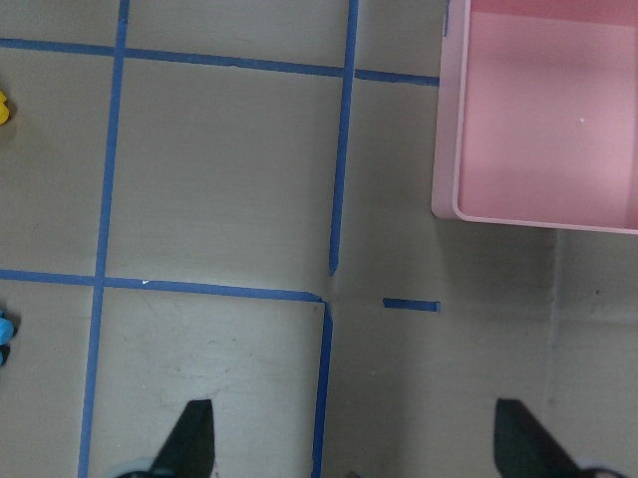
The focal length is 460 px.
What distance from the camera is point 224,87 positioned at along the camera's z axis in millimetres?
486

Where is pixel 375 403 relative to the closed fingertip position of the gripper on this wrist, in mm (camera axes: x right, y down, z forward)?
(44, 114, 327)

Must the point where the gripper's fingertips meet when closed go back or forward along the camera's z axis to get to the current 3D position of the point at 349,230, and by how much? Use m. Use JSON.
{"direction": "forward", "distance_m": 0.328}

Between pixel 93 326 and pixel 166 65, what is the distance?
28.3cm

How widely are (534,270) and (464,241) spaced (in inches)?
3.25

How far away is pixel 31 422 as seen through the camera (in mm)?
475

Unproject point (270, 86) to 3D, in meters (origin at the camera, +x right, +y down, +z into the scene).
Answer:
(-0.054, -0.163, 0.487)

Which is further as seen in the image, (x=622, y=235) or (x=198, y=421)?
(x=622, y=235)

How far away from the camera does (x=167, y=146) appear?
48.3 cm

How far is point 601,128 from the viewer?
494 millimetres

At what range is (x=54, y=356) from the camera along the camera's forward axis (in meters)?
0.477

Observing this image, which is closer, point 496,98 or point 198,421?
point 198,421

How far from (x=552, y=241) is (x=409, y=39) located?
0.870 ft

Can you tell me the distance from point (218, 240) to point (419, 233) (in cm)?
21.1

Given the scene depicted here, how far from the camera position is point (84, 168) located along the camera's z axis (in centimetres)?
48.0

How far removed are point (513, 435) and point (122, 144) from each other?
1.525ft

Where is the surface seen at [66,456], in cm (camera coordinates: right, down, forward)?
(-26.4, 22.3, 47.6)

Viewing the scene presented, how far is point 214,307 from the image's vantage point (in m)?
0.483

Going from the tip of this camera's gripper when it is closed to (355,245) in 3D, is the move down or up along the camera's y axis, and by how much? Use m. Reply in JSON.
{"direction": "up", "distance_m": 0.053}

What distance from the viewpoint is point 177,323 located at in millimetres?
481

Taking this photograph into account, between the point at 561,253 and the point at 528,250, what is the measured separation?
0.036 m

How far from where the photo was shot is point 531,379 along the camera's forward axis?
49.3cm

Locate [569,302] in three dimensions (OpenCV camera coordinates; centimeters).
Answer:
(26.6, 6.6, 49.5)

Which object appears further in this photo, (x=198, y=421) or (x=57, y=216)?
(x=57, y=216)

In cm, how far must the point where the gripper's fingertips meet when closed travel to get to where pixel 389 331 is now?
33.6
